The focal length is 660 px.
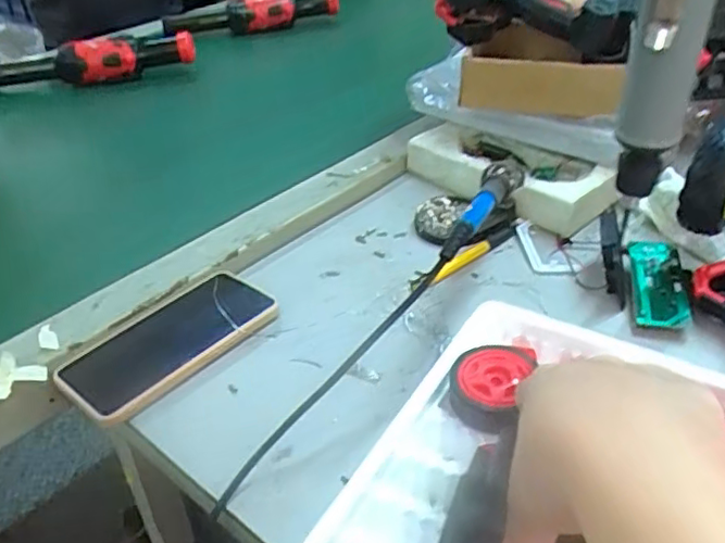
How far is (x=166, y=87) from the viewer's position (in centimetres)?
95.4

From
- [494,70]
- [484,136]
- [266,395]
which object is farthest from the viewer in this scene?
[484,136]

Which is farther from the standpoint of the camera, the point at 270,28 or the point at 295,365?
the point at 270,28

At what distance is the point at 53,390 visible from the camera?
0.483m

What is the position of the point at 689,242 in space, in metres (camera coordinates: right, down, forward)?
(0.300, -0.026, 0.605)

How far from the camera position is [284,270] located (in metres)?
0.578

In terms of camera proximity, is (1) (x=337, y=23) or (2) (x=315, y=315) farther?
(1) (x=337, y=23)

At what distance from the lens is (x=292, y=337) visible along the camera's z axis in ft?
1.682

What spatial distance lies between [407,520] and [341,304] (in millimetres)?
208

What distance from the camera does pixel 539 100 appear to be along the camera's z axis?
2.173 feet

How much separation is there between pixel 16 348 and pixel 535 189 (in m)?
0.455

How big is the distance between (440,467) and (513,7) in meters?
0.486

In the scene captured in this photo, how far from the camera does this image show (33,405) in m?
0.479

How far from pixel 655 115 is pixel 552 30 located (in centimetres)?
41.4

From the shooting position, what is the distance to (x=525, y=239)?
0.611 m

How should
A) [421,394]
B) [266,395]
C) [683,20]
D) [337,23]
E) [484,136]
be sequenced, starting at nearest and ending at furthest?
[683,20], [421,394], [266,395], [484,136], [337,23]

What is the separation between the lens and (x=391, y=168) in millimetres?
717

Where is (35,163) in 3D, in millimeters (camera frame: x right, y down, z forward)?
(-505, -167, 1017)

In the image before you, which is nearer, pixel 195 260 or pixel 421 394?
pixel 421 394

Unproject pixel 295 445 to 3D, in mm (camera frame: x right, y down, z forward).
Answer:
(-44, 114, 430)

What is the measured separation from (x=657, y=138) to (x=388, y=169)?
0.388m

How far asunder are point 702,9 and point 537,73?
0.312m

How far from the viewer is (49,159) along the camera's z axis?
3.369 feet
